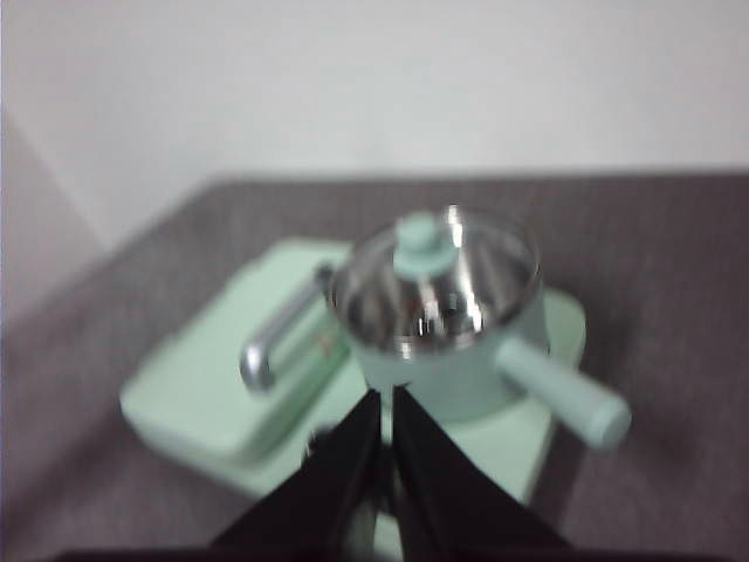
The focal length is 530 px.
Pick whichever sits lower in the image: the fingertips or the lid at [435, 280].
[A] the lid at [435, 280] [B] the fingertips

[B]

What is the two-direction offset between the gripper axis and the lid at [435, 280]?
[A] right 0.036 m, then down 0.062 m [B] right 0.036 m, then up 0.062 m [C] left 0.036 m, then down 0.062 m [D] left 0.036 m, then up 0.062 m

[A]

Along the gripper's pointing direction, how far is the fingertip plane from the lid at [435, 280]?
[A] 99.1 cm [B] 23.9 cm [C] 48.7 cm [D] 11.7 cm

[B]

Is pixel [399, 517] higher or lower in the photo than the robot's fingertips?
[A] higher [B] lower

[B]

